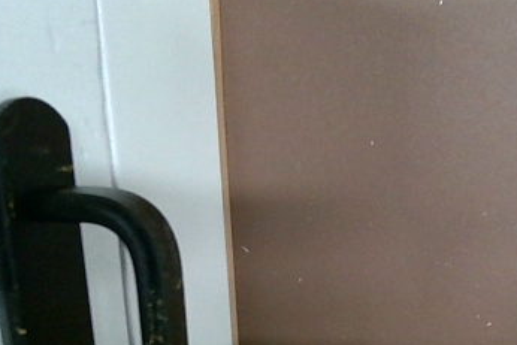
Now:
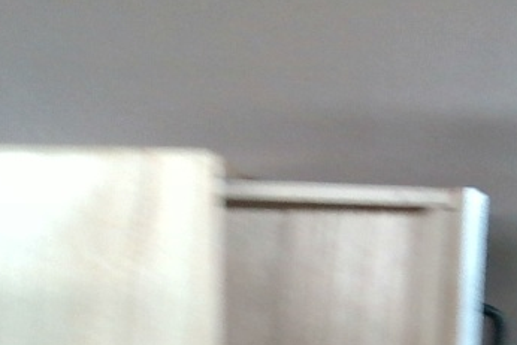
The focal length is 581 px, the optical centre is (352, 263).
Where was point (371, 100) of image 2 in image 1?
out of view
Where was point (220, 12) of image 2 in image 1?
out of view
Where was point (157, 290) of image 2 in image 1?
out of view
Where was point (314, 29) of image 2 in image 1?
out of view
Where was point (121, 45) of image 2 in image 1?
out of view
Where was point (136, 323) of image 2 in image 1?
out of view
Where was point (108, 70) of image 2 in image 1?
out of view
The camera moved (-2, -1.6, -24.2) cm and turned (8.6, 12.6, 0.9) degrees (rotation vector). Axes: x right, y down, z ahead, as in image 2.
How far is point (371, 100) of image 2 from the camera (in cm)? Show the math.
In image 1: out of view, so can't triangulate
Depth by eye ≈ 51.6 cm
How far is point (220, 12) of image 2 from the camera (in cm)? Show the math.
In image 1: out of view, so can't triangulate
Depth by eye ≈ 49.6 cm
